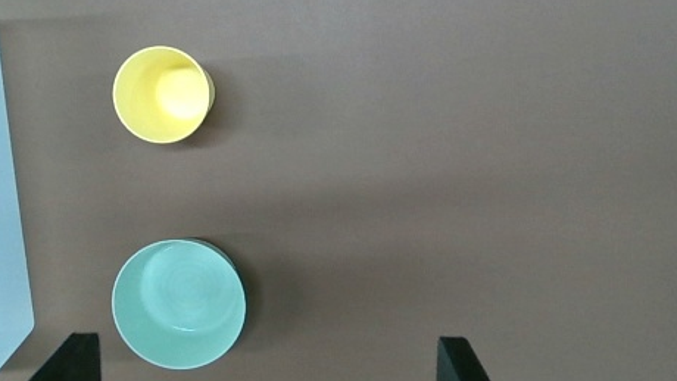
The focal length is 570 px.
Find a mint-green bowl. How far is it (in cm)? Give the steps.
Position in the image: (180, 306)
Edges: (112, 303), (245, 303)
Size in pixels = 245 - 112 = 133 px
Actual size ≈ 12.2 cm
Depth = focal length * actual size / size in pixels = 570 * 12.2 / 133 = 52.3 cm
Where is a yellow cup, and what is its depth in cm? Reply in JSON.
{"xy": [164, 93], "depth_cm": 53.3}
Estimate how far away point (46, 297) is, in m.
0.556
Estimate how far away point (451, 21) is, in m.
0.525
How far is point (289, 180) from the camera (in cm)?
54.2
